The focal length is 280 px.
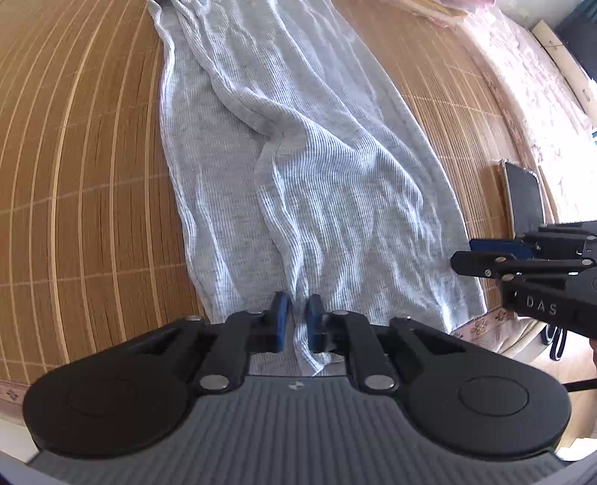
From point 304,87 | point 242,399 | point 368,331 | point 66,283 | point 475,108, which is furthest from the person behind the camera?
point 475,108

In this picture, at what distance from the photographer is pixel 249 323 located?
0.097m

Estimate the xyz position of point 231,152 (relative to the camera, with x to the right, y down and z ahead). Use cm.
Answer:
(-4.5, -6.5, 18.1)

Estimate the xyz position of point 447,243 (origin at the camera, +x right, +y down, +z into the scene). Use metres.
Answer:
(0.121, -0.003, 0.201)

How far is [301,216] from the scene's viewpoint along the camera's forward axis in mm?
176

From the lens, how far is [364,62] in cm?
21.8

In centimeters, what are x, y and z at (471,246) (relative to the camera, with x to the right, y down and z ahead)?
(14.7, 0.0, 20.1)

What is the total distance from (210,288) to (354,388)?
11.6 cm

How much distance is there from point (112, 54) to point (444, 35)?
0.432 meters

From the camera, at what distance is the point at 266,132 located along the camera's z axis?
182mm

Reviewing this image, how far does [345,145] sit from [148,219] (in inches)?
5.73

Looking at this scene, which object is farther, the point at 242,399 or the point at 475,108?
the point at 475,108

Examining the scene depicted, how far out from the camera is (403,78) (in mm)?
233

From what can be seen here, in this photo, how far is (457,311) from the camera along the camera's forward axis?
19.4 centimetres

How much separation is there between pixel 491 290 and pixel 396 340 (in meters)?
0.205

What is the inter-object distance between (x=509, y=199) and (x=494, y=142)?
78 mm

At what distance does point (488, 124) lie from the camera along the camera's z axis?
0.257 m

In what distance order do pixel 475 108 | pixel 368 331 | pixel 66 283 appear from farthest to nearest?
pixel 475 108 → pixel 66 283 → pixel 368 331

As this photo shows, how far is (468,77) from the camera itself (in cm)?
26.8

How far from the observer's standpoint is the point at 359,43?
0.223m

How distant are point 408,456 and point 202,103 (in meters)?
0.227

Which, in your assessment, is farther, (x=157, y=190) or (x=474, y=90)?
(x=474, y=90)
